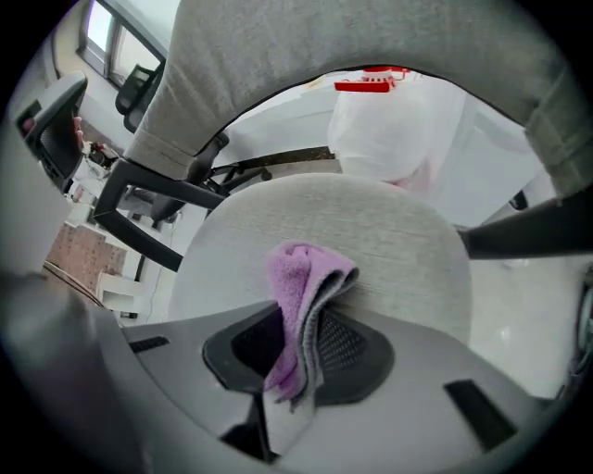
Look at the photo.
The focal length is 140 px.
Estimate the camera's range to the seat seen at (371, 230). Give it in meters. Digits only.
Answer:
0.126
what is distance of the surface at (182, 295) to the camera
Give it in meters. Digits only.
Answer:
0.185
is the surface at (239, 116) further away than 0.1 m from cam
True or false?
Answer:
True.
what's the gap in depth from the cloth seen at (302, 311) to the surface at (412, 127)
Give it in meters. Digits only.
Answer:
0.117
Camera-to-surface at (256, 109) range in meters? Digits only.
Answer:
0.598
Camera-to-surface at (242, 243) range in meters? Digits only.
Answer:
0.179
